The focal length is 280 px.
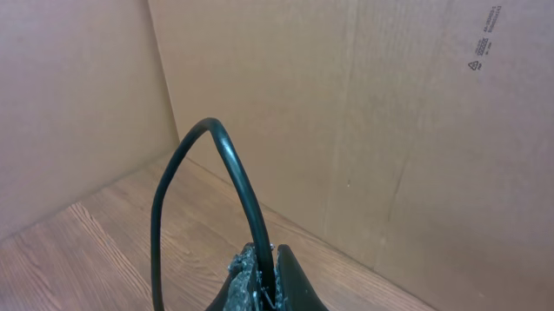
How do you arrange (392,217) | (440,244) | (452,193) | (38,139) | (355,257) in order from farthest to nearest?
1. (38,139)
2. (355,257)
3. (392,217)
4. (440,244)
5. (452,193)

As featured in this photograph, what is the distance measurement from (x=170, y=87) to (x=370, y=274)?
0.843m

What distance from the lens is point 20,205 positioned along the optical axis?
0.825 m

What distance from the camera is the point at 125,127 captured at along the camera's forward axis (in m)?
0.979

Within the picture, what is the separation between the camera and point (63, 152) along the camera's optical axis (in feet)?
2.808

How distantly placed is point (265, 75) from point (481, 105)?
411mm

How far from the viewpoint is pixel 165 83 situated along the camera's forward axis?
40.38 inches

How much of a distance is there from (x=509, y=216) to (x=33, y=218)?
120.1 cm

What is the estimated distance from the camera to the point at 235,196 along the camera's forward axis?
93.4 centimetres

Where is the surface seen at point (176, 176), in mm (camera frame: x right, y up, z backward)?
(-372, -78, -1036)

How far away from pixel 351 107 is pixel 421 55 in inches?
5.85

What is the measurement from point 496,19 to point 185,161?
1.012 metres

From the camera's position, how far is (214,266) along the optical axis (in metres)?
0.724

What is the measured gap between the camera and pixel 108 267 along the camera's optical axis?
2.398ft

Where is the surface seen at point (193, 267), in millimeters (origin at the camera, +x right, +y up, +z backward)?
(-215, -288, -724)

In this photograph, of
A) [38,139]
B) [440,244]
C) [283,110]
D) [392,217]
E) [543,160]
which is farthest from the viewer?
[38,139]

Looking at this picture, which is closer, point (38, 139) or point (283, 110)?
point (283, 110)

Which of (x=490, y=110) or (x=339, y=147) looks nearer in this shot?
(x=490, y=110)

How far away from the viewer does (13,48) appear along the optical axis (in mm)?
684

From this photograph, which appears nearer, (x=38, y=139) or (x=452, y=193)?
(x=452, y=193)

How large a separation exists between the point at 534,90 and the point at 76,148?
1093 millimetres

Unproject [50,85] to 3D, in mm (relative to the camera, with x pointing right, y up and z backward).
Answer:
(-628, 195, -768)

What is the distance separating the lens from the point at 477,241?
19.09 inches
